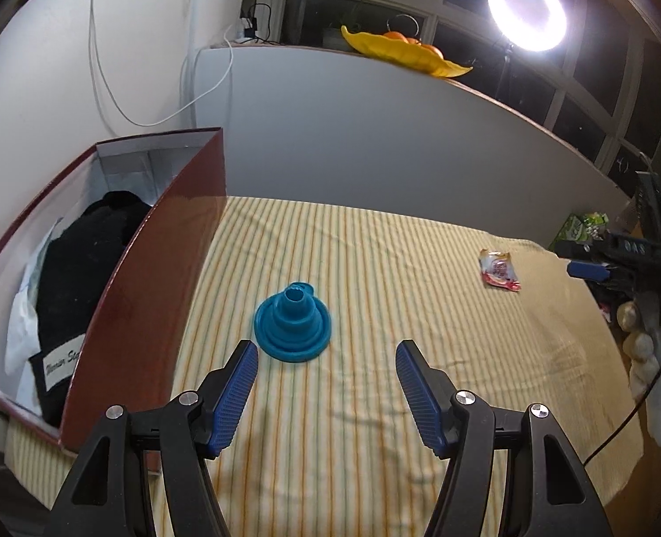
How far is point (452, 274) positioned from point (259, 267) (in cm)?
20.6

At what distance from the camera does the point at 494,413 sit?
2.62 inches

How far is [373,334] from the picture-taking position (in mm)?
216

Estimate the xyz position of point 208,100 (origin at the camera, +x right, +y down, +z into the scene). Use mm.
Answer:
(-253, -352, 445)

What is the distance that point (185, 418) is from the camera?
6.1 cm

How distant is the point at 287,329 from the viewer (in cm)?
18.4

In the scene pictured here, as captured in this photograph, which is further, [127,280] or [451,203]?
[451,203]

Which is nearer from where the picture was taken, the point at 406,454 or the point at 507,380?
the point at 406,454

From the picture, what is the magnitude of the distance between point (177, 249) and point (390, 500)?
0.229 metres

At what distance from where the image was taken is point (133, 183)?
0.884 ft

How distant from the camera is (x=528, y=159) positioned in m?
0.524

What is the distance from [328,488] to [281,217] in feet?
0.886

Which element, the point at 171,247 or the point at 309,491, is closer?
the point at 309,491

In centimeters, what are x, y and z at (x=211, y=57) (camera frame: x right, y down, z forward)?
(-23.5, -42.3, 37.8)

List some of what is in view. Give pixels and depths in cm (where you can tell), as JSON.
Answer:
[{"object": "dark red box", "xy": [156, 290], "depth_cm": 14.4}, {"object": "black pouch", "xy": [82, 263]}, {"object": "blue funnel", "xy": [294, 323], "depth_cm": 18.2}]

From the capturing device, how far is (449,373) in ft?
0.644

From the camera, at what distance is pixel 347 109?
1.572ft

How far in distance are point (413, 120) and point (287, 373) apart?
53.4 cm
